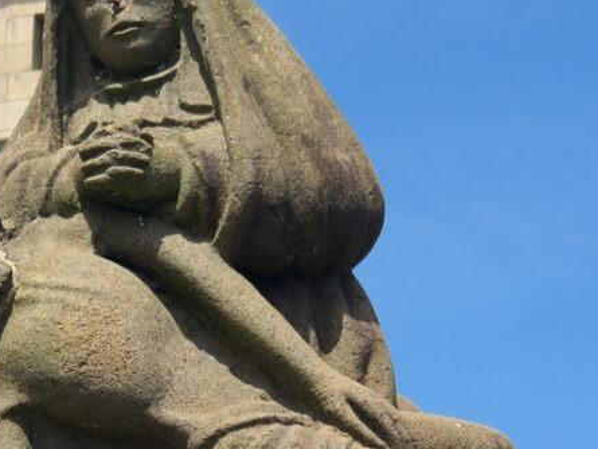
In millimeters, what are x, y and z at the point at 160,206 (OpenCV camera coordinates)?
(-356, -47, 6669)

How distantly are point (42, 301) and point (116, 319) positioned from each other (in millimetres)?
199

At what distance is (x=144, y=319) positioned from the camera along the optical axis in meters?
6.36

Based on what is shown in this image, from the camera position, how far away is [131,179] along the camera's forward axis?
21.6ft

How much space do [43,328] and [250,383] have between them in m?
0.53

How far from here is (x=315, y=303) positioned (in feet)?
22.2

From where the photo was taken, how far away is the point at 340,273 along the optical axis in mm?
6868

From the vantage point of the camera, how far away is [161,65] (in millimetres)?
6960

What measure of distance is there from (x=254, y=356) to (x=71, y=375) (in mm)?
484

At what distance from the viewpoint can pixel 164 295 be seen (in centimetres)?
656

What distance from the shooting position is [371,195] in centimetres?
681

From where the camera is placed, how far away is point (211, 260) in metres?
6.55

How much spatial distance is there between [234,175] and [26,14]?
4963 centimetres

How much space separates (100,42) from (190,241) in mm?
667

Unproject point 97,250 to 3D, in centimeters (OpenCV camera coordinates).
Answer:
(-51, 7, 660)

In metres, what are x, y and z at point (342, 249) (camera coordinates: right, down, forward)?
(0.11, 0.07, 6.80)

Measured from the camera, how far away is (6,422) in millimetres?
6273

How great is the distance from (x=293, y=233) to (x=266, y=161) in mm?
198
